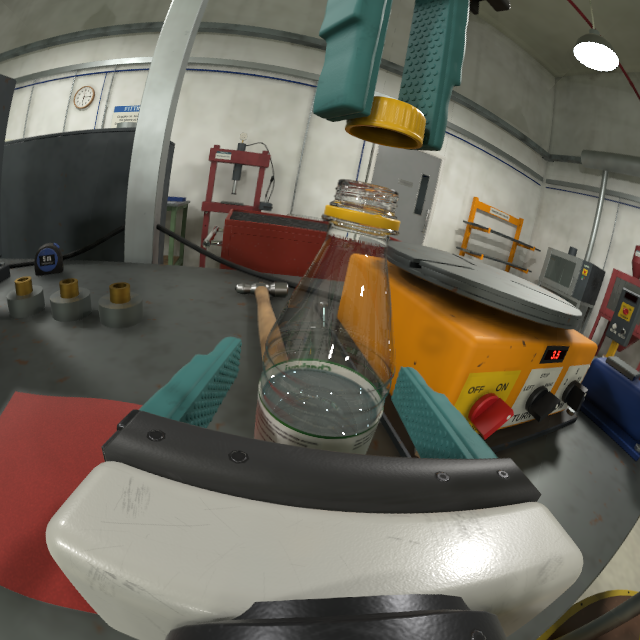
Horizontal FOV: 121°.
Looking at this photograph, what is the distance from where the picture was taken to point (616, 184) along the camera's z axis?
2661mm

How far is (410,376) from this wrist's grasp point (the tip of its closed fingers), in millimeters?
55

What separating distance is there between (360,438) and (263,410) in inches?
1.84

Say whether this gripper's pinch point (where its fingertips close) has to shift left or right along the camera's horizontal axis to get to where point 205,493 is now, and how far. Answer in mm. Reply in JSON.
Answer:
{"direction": "left", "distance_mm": 21}

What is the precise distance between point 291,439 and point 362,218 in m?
0.096

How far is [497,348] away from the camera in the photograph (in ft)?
0.743

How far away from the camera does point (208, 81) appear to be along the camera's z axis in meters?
2.523

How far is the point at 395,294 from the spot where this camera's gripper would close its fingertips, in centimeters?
18.5

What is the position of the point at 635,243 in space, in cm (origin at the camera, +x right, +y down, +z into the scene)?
(449.9, -109.1, 250.4)

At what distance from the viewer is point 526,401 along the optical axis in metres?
0.279

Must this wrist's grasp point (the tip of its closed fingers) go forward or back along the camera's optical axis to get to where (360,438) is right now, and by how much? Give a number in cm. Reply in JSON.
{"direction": "back", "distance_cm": 5.3}

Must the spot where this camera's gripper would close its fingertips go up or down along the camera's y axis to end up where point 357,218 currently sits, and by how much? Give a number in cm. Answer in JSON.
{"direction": "up", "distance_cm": 6.8}

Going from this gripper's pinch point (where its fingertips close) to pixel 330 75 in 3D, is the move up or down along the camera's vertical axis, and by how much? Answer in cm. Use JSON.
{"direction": "up", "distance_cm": 12.0}

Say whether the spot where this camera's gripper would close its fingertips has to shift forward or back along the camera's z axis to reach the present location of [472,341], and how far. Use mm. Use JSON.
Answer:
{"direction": "forward", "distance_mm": 36}

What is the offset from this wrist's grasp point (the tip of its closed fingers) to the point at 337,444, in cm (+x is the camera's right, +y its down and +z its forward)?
(0.8, 2.3, -5.8)

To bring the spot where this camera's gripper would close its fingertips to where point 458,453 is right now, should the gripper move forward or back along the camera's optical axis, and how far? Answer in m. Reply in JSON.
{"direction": "back", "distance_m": 0.085}

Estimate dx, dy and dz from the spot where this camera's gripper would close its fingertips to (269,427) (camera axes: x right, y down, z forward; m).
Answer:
(-0.023, 0.018, -0.050)

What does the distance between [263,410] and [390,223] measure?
99 mm

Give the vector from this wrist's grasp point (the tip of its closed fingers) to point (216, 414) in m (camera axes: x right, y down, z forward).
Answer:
(-0.099, 0.059, 0.086)

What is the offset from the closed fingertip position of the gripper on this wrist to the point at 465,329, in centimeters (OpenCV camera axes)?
(12.2, -2.4, 5.0)
